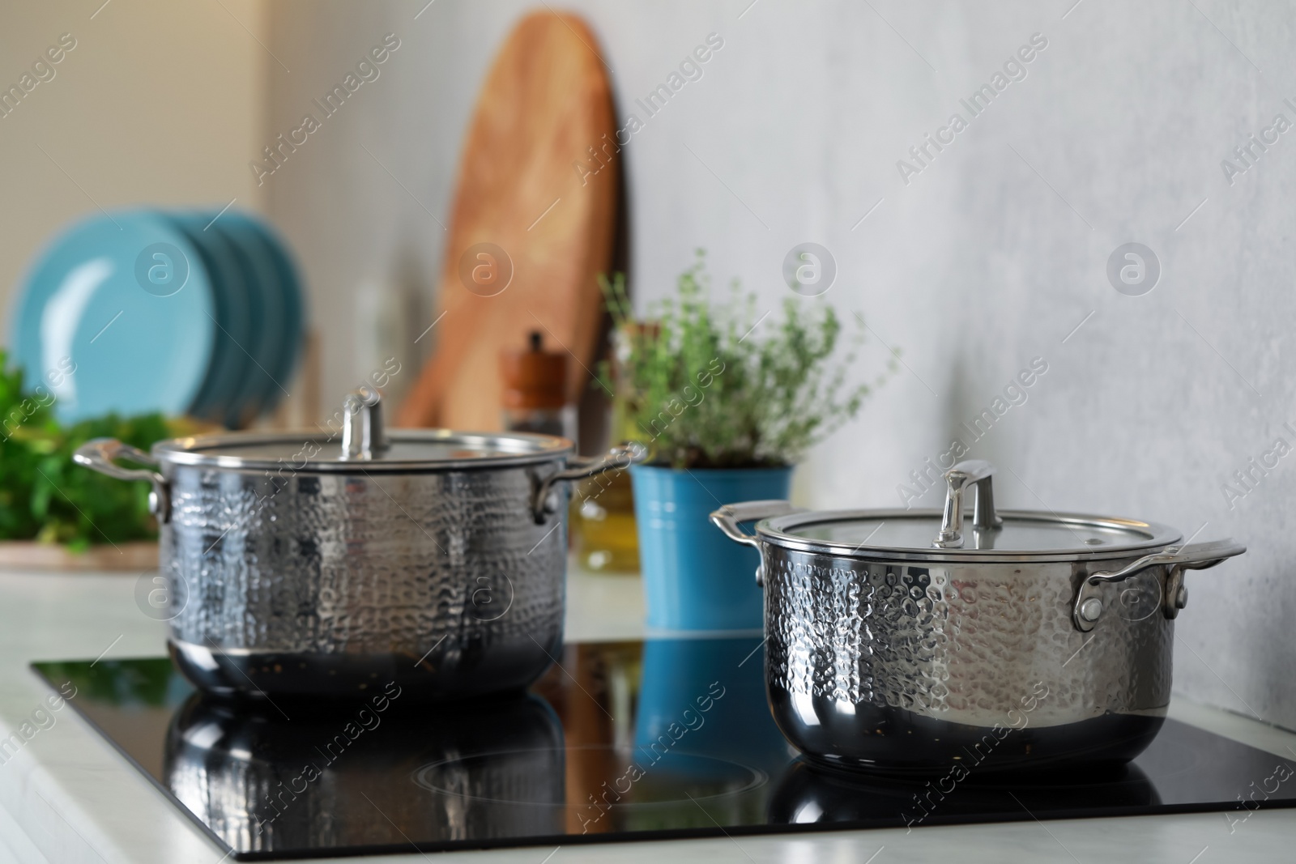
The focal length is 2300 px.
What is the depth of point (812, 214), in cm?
151.4
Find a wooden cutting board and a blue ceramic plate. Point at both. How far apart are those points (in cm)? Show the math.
Wooden cutting board: at (524, 222), depth ≈ 193.4 cm
Blue ceramic plate: at (227, 319), depth ≈ 232.1 cm
Offset in the image plane ≈ 32.7 cm
Depth offset = 232.1 − 193.4 = 38.7 cm
Distance = √(offset in the image plane² + depth offset²) = √(32.7² + 38.7²) = 50.7 cm
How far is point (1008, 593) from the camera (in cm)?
99.7
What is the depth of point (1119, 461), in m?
1.217
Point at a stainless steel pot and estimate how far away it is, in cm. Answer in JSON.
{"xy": [360, 555], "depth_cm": 111.3}
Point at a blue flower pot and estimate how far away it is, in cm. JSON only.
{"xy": [699, 546], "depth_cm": 135.8}
